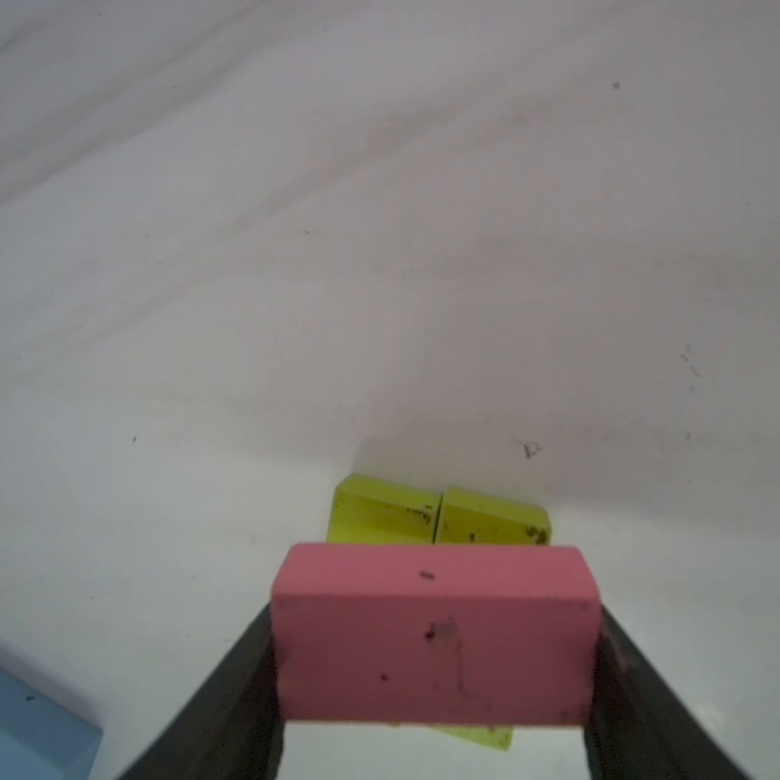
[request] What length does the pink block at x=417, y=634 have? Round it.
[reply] The span of the pink block at x=417, y=634 along its longest direction is 6 centimetres.
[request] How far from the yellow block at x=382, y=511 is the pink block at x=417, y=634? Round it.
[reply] distance from the pink block at x=417, y=634 to the yellow block at x=382, y=511 is roughly 5 centimetres
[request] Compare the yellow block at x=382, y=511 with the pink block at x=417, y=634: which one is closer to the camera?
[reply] Of the yellow block at x=382, y=511 and the pink block at x=417, y=634, the lower depth value goes to the pink block.
